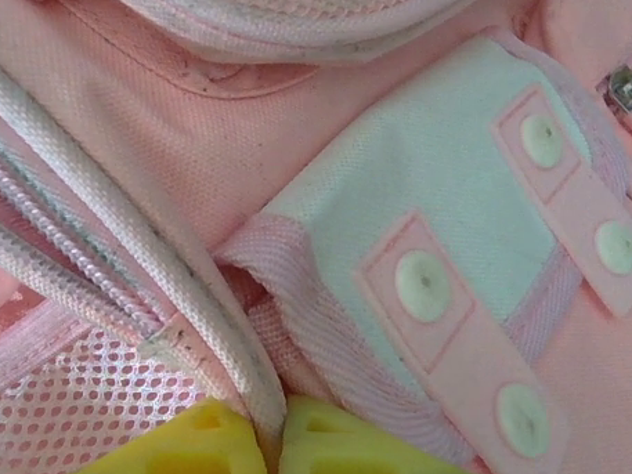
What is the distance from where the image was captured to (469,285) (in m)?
0.12

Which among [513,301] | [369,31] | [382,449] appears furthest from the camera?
[513,301]

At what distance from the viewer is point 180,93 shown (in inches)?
3.62

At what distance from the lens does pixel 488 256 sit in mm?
122

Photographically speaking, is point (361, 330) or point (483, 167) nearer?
point (361, 330)

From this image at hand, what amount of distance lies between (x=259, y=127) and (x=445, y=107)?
0.05 metres

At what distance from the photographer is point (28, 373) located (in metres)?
0.09

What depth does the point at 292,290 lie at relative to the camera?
0.275 feet

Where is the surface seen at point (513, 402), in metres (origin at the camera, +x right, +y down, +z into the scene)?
(0.041, 0.034, 0.116)

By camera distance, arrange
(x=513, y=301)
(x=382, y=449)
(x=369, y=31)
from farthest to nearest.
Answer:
1. (x=513, y=301)
2. (x=369, y=31)
3. (x=382, y=449)

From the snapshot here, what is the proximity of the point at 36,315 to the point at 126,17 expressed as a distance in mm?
56

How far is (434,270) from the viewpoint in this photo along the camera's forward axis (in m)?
0.11

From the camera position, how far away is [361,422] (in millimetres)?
83

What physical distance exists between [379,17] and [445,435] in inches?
3.01

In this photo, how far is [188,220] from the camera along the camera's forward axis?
8.8 cm

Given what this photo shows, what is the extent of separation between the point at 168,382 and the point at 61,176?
0.04 metres

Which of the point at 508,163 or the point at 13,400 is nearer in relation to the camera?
the point at 13,400

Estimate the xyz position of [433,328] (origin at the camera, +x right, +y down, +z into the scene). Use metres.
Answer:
(0.022, 0.018, 0.107)

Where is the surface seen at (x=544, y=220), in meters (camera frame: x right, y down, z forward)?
(0.054, -0.004, 0.135)

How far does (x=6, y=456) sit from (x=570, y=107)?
0.16 meters

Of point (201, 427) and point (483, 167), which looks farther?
point (483, 167)

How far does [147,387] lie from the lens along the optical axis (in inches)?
3.62
